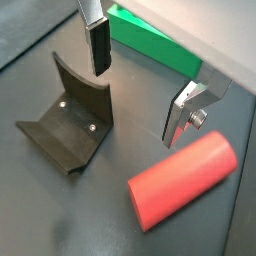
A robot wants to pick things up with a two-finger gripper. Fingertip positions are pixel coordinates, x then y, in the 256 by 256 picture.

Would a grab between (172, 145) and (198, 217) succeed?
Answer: Yes

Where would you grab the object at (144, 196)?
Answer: [[167, 153], [196, 211]]

